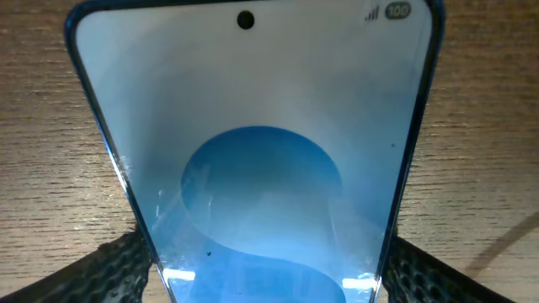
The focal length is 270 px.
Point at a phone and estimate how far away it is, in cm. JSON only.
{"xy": [257, 96], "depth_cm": 5.9}
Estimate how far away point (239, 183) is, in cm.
7.1
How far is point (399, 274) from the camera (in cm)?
8.7
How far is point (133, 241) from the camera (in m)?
0.086
